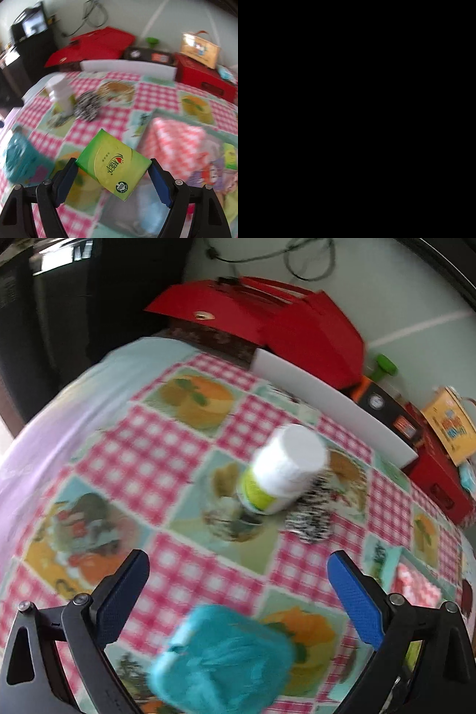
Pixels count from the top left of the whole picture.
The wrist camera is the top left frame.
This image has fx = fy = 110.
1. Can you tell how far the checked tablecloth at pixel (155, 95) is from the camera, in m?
0.303 m.
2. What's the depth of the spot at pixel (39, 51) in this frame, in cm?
48.9 cm.
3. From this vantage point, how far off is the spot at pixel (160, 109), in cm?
22.1 cm.
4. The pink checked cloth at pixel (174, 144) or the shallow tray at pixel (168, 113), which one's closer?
The pink checked cloth.
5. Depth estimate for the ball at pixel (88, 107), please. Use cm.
25.0 cm.
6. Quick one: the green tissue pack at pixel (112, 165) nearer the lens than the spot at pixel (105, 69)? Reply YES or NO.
YES.
